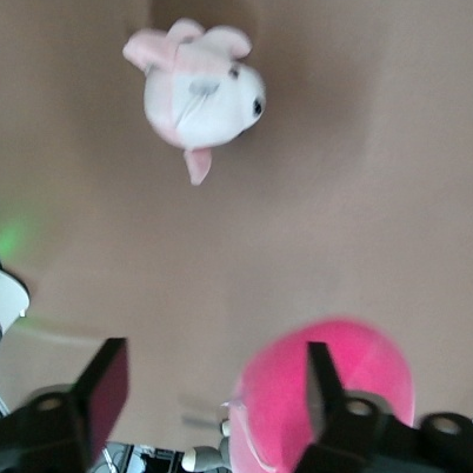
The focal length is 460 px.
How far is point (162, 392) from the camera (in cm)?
106.5
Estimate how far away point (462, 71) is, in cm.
50.5
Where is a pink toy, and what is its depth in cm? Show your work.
Position in the image: (202, 98)
Edges: (146, 115), (258, 75)
Apparent size = √((258 − 146)² + (115 − 75)²) = 119 px
Physical size ≈ 11.5 cm
Distance = focal length × physical size ÷ apparent size = 460 × 11.5 ÷ 119 = 44.5 cm
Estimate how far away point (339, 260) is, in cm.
71.4
